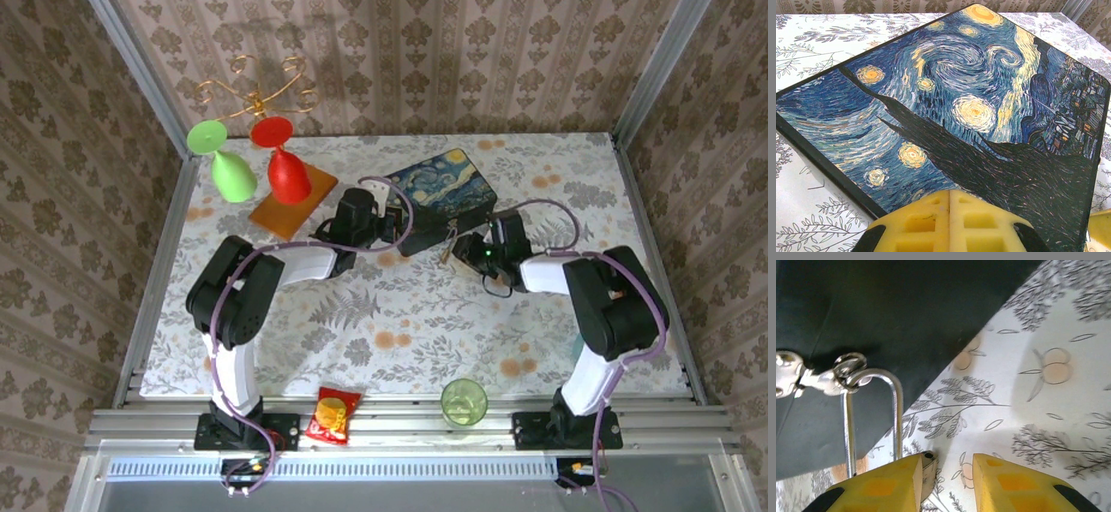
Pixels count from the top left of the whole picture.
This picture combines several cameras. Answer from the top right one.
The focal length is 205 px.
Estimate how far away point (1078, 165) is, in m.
0.136
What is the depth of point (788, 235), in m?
0.144
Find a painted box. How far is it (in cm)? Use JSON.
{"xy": [959, 105], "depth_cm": 14.1}
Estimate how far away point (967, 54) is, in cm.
17.6
